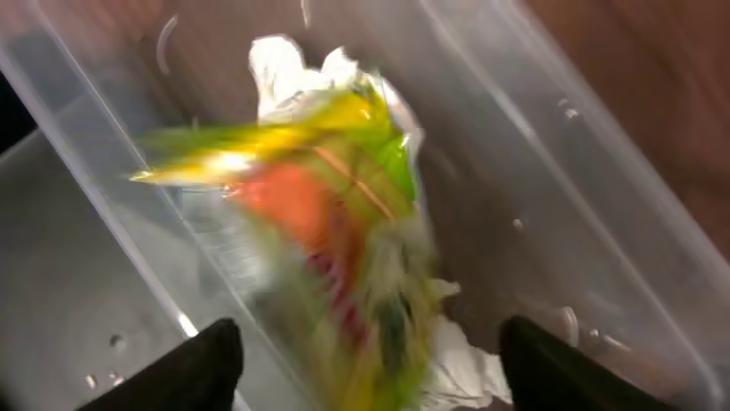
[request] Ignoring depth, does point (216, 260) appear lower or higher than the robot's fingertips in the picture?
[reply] Higher
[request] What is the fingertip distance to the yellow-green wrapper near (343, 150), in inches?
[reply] Roughly 3.3 in
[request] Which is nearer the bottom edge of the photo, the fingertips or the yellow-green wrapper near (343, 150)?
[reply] The fingertips
